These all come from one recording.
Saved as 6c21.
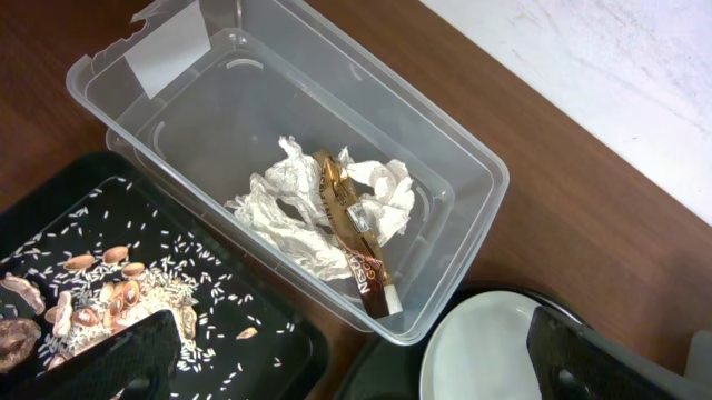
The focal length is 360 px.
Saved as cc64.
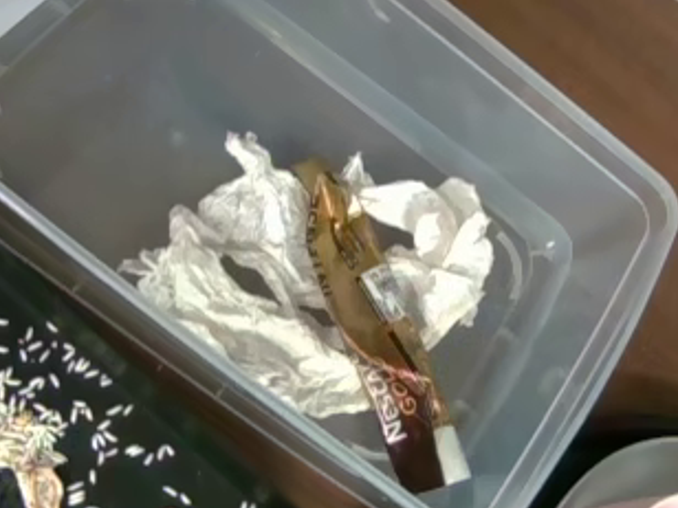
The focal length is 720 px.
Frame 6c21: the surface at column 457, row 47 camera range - 49 centimetres
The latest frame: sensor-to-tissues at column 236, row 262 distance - 36 centimetres
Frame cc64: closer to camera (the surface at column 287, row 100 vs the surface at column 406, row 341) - the surface at column 406, row 341
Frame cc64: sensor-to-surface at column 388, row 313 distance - 34 centimetres
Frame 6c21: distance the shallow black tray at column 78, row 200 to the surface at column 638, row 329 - 62 centimetres
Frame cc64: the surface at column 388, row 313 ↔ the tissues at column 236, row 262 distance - 8 centimetres
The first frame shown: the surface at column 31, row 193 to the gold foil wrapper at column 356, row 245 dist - 28 centimetres
